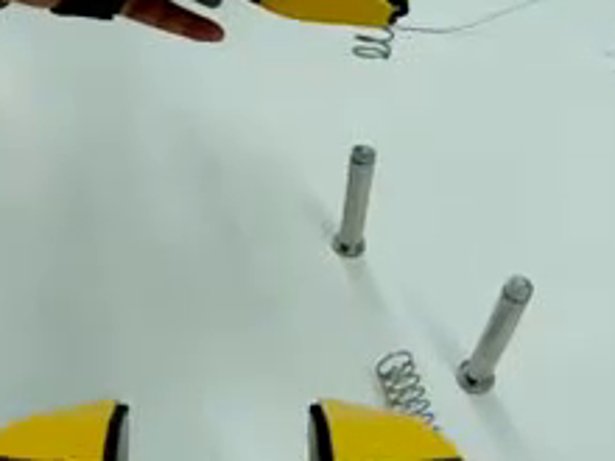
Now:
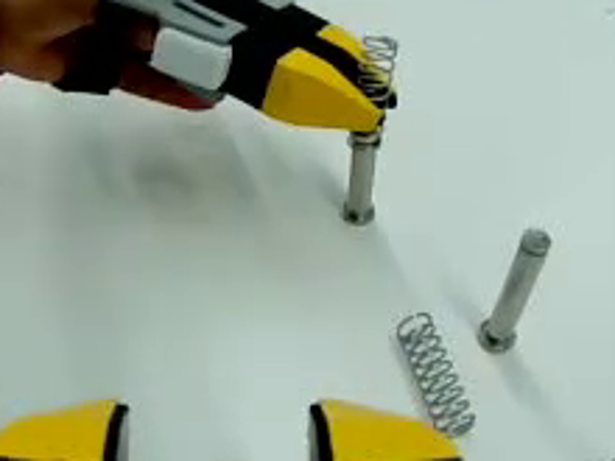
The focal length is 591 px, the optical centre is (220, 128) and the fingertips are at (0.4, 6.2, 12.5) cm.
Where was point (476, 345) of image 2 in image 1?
[455, 384]
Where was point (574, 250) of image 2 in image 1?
[556, 294]
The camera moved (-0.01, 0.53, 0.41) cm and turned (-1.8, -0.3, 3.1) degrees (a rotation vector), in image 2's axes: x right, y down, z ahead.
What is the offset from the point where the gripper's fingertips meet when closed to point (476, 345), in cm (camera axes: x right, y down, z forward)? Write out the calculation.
In image 1: (455, 384)
Lens distortion: too large to triangulate
Depth by eye ≈ 21.3 cm
Right of the camera ≈ 10.4 cm
Down from the camera ≈ 8.8 cm
Offset = (right, down, depth) − fingertips = (10.4, 8.8, 21.3) − (0.4, 6.2, 12.5) = (10.0, 2.6, 8.8) cm
Between the fingers? no
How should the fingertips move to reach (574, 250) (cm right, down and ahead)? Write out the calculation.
In image 1: (556, 294)
Lens distortion: too large to triangulate
Depth by eye ≈ 24.8 cm
Right of the camera ≈ 17.4 cm
Down from the camera ≈ 5.9 cm
Offset = (right, down, depth) − fingertips = (17.4, 5.9, 24.8) − (0.4, 6.2, 12.5) = (17.0, -0.3, 12.3) cm
Between the fingers? no
